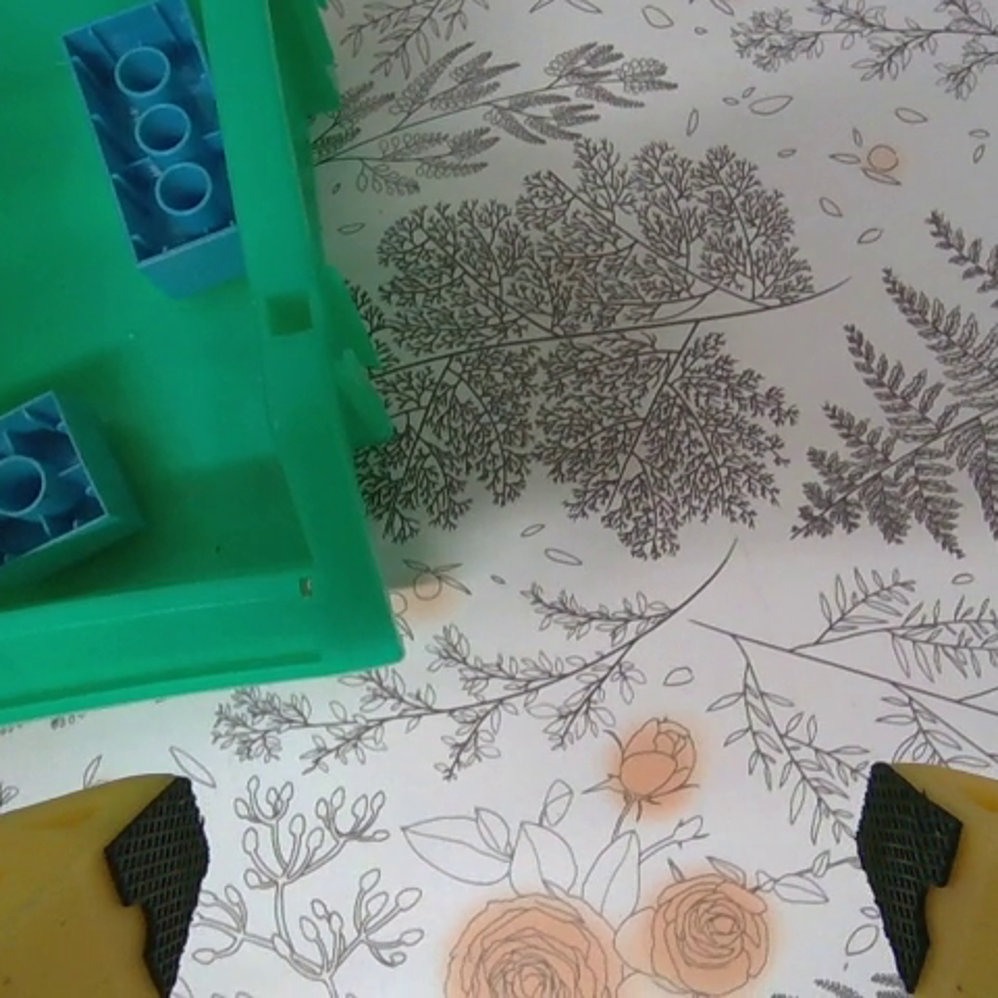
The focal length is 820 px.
**For a narrow frame that holds only half the photo, left or right, which half should go in so the part of the green rectangular plastic bin at (1, 292) is included?**
left

**Which way should the gripper drift, right or left, to steer clear of the green rectangular plastic bin at (1, 292)?**
right

